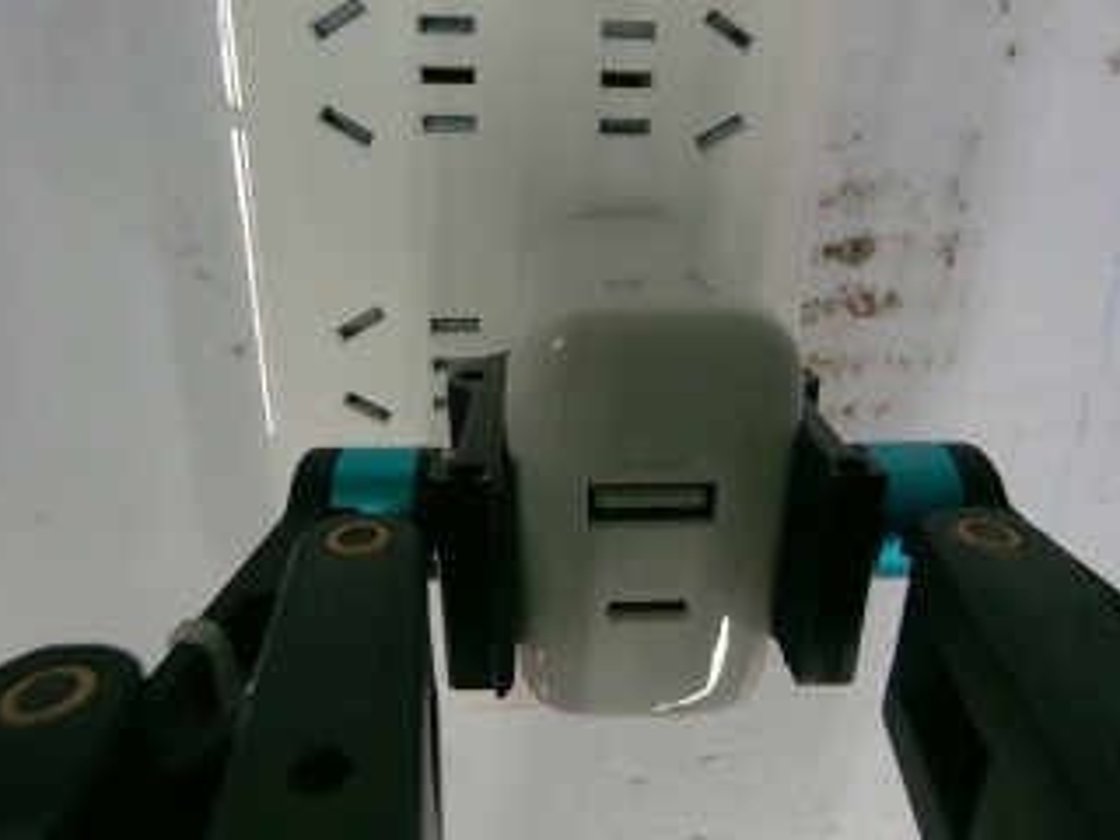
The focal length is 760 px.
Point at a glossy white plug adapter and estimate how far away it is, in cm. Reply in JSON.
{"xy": [652, 369], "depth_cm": 8.0}
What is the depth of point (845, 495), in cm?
8.0
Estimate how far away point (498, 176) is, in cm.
11.0
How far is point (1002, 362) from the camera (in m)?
0.161
